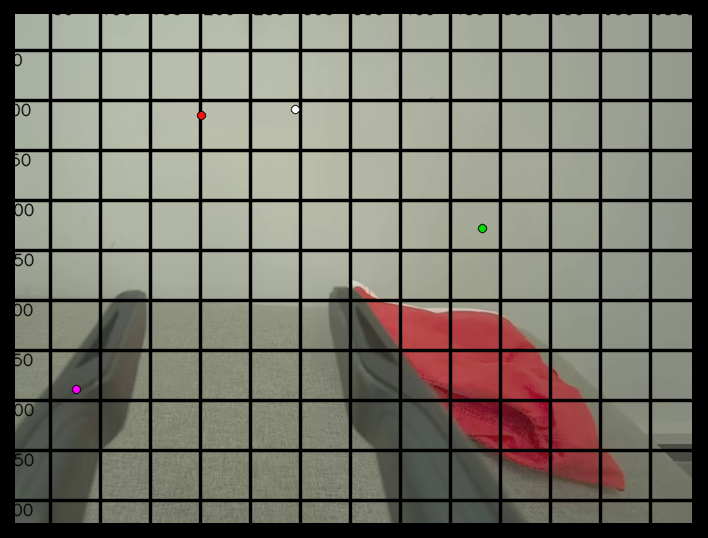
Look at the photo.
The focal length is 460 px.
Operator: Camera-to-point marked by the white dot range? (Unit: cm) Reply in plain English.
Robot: Somewhere near 53.8 cm.
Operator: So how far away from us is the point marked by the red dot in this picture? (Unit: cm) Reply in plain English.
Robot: 51.8 cm.
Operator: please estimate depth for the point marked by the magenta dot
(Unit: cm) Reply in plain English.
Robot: About 6.9 cm.
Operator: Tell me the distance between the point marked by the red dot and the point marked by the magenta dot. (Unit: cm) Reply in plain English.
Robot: About 50.7 cm, straight-line.
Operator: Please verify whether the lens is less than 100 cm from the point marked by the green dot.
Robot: Yep.
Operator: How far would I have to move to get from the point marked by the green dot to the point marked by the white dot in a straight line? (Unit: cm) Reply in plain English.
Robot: Straight line: 28.2 cm.
